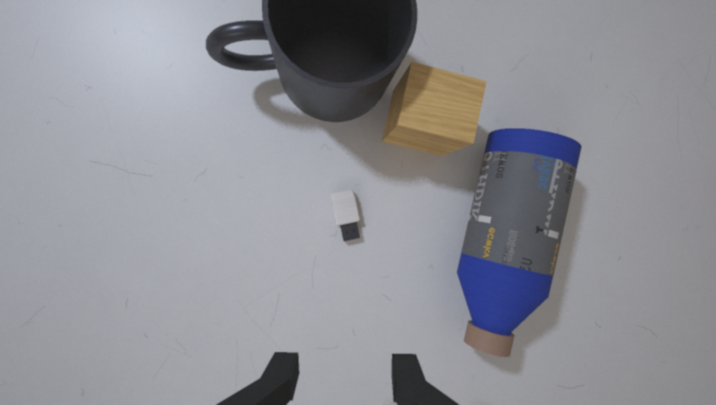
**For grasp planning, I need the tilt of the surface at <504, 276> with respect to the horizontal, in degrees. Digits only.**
26

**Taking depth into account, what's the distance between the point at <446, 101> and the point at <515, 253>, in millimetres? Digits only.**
99

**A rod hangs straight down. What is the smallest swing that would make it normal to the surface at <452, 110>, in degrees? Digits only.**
0

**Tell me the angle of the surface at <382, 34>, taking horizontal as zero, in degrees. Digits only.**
90

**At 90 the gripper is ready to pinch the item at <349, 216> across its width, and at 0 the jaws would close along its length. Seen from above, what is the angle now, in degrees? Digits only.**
78

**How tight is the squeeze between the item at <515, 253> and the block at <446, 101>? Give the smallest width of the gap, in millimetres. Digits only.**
21

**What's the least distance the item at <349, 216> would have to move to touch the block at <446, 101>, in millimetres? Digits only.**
42

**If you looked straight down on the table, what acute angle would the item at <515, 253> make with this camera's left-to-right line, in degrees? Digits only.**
76

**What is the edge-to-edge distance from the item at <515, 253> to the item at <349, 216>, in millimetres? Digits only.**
70

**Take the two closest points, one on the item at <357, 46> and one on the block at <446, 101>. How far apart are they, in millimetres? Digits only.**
5

